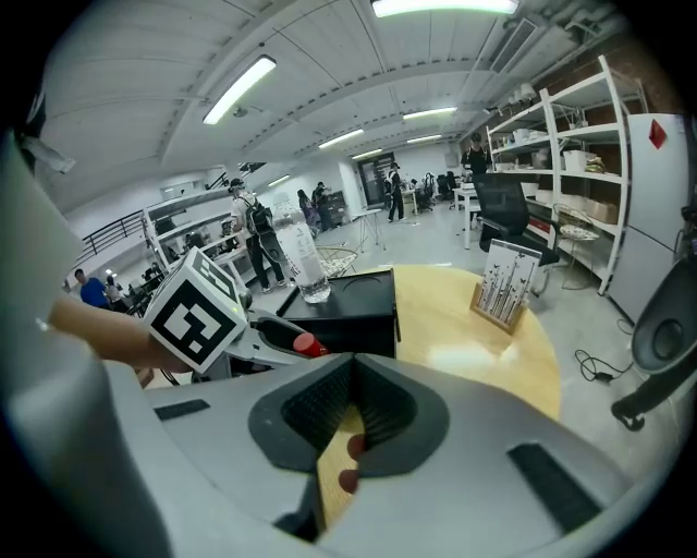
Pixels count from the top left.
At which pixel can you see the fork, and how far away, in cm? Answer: I can't find the fork in this picture.
